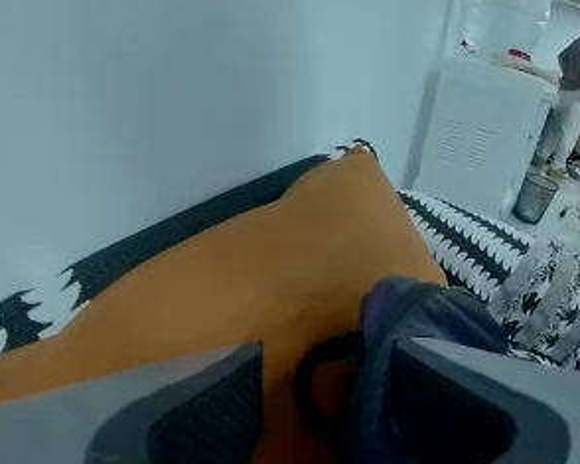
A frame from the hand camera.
From the camera's point of view, which is nearer: the spot at (340, 109) or the spot at (196, 2)?
A. the spot at (340, 109)
B. the spot at (196, 2)
B

Is the spot at (525, 16) less than 10 in from the camera?
A. Yes
B. No
B

Depth of the spot at (502, 76) from the viewer?
A. 38.7 in
B. 24.1 in
B

The spot at (478, 46) and the spot at (502, 76): distance?
A. 5.1 in
B. 3.5 in
C. 1.7 in
D. 2.4 in
A

how far is the spot at (517, 46) from the spot at (340, 109) in real life
A. 16.0 in
B. 24.7 in
B

From the spot at (127, 107), how far is the spot at (525, 16)?
A. 58.7 in
B. 37.3 in
B

Estimate the distance between the camera and the spot at (517, 46).
A. 22.9 in
B. 14.0 in
A

At what distance from the camera does the spot at (127, 107) appear?
A. 17.5 in
B. 9.1 in
B

